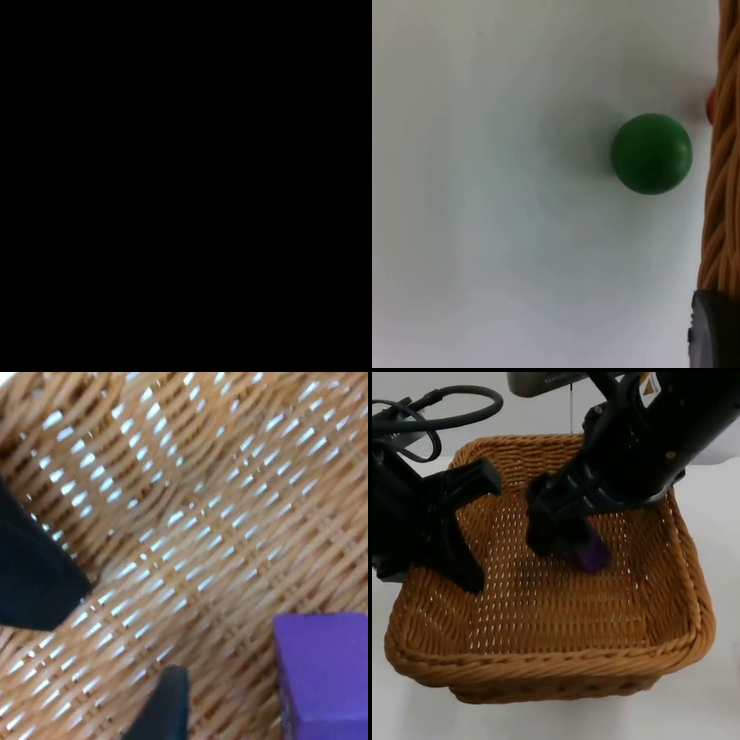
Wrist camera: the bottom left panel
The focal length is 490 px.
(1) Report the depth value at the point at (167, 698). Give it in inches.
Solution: The camera is 3.8 in from the point at (167, 698).
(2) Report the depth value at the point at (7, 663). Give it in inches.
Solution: The camera is 6.8 in from the point at (7, 663).
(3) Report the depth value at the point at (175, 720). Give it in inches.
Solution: The camera is 3.4 in from the point at (175, 720).
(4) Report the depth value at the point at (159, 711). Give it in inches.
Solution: The camera is 3.5 in from the point at (159, 711).
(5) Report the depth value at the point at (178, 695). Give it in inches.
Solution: The camera is 3.8 in from the point at (178, 695).
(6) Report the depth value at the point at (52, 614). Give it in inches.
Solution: The camera is 6.1 in from the point at (52, 614).
